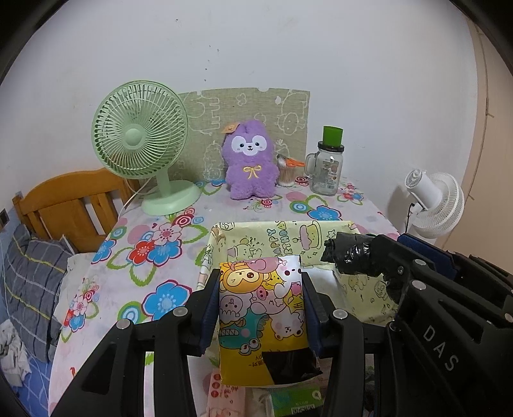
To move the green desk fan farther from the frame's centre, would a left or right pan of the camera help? right
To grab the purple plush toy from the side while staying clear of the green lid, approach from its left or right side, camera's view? left
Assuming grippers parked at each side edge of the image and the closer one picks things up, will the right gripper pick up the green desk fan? no
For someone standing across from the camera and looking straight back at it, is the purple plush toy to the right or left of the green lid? right
